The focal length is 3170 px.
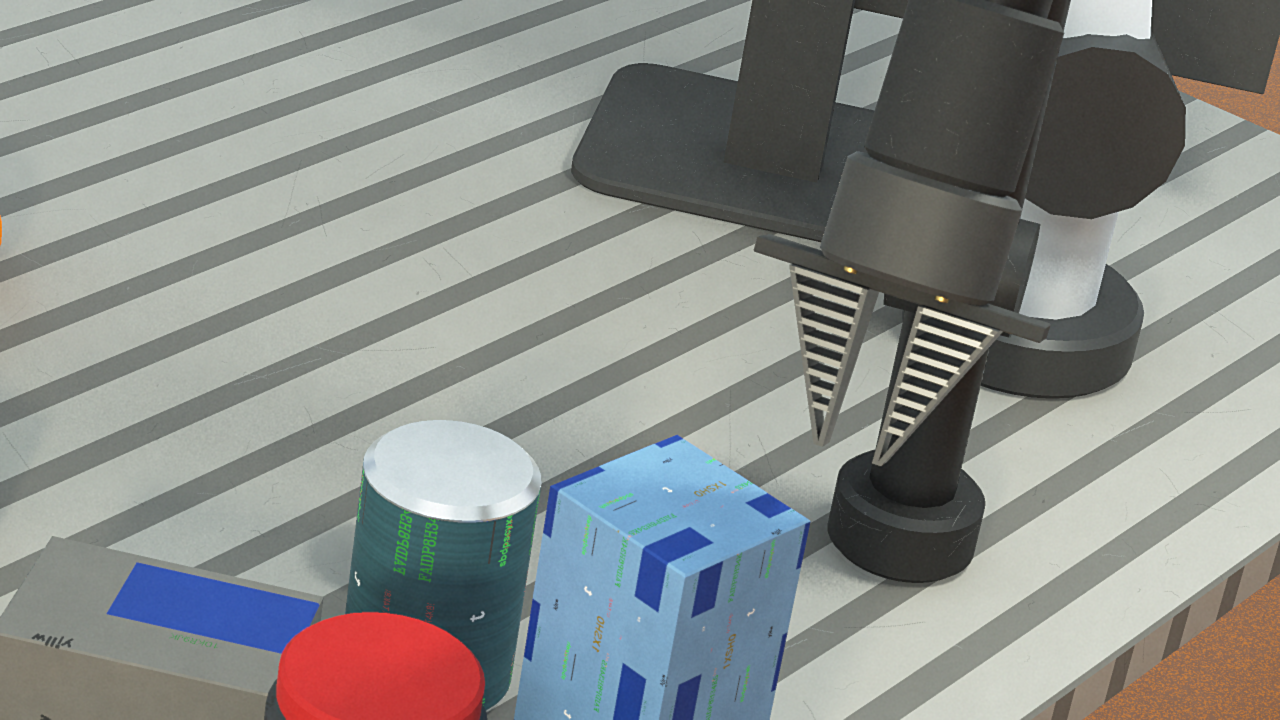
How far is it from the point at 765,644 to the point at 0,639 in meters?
0.30

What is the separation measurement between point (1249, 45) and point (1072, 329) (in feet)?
0.72

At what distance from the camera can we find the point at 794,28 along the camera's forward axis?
1.77 m

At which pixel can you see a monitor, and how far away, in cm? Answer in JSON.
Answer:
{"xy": [790, 104], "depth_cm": 179.1}

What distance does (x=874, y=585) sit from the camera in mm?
1477

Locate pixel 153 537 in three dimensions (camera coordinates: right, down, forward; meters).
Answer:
(-0.219, 0.080, 1.425)

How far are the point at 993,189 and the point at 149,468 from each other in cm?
51.3

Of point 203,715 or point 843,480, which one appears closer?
point 203,715

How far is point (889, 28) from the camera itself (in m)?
2.04

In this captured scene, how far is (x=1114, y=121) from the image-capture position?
158.1 centimetres

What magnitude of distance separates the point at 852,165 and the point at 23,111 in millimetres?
766

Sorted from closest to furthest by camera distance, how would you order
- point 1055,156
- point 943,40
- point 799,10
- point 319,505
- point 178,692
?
point 943,40, point 178,692, point 319,505, point 1055,156, point 799,10

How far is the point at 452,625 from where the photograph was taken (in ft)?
4.28

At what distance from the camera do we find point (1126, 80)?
1570 millimetres

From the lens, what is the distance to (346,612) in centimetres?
133.8

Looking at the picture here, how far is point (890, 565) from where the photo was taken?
1475mm

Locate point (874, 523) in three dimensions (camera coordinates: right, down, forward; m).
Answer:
(0.109, 0.076, 1.469)

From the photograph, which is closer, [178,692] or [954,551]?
[178,692]
